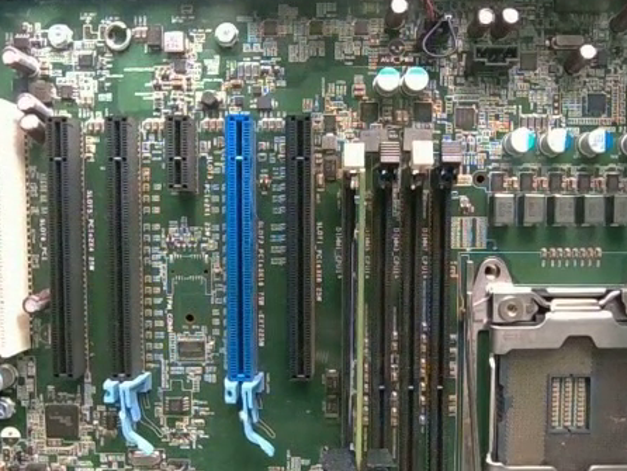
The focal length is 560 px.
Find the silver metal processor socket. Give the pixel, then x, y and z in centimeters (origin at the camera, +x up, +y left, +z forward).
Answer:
[570, 398], at (-5.9, -9.3, 19.4)

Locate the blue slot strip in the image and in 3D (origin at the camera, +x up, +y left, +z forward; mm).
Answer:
[241,250], at (-5, 25, 194)

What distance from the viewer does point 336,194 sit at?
19.9cm

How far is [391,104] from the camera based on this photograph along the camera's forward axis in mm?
197

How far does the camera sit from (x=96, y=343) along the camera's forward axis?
0.202m

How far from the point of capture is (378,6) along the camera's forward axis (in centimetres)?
19.7

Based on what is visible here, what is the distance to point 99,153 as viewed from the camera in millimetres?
201

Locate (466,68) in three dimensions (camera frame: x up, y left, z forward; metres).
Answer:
(0.059, -0.054, 0.196)

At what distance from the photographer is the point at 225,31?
0.197m

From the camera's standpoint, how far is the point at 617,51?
19.4 cm

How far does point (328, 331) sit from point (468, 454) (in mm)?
68

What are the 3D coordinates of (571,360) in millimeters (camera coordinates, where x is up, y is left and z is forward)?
(-45, -93, 193)

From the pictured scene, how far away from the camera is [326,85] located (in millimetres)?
198

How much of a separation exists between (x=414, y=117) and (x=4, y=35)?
0.488 ft

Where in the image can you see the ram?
[360,333]

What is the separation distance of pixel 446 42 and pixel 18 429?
0.208 meters

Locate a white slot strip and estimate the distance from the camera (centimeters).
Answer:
[2,229], 19.1 centimeters

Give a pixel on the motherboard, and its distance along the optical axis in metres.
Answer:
(191,262), 0.201 metres

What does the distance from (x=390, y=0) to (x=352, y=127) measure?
1.83 inches
